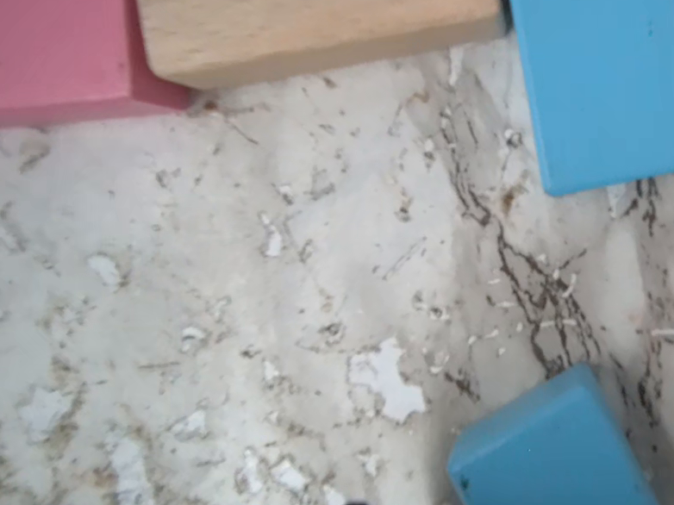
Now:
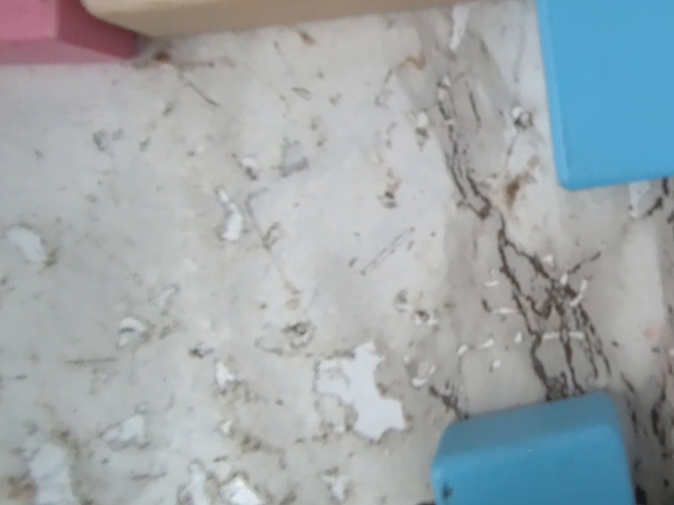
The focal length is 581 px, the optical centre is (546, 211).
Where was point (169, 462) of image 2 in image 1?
[227, 449]
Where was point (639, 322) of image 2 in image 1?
[623, 308]
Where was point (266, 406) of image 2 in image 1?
[307, 397]
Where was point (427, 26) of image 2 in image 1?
[429, 66]
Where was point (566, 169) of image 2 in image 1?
[549, 178]
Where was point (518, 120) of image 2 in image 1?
[510, 140]
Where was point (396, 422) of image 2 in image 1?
[418, 405]
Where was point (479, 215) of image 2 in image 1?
[481, 223]
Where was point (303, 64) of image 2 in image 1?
[327, 104]
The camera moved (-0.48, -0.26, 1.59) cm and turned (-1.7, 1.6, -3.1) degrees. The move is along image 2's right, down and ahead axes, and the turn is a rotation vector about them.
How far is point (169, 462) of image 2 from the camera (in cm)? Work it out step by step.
Same point in image 1: (227, 449)
Lens distortion: small, but non-square pixels can throw off triangulation
Depth ≈ 9.7 cm
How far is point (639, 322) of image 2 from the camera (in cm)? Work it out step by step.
Same point in image 1: (623, 308)
Lens distortion: small, but non-square pixels can throw off triangulation
Depth ≈ 9.8 cm
